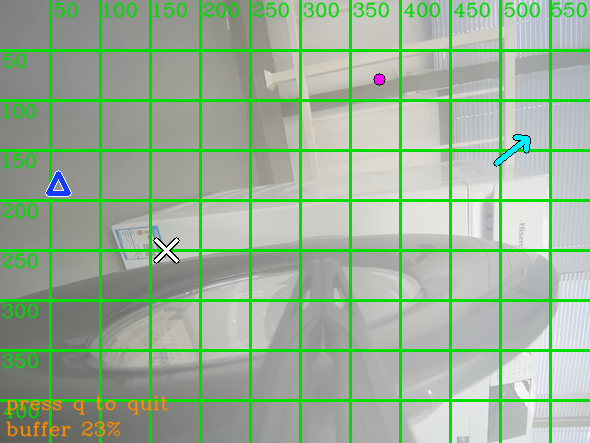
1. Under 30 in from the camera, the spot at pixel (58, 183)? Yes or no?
Yes
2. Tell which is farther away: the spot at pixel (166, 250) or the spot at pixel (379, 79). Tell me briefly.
Looks like the spot at pixel (379, 79).
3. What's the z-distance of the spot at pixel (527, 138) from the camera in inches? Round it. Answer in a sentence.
It's roughly 42 in from the lens.
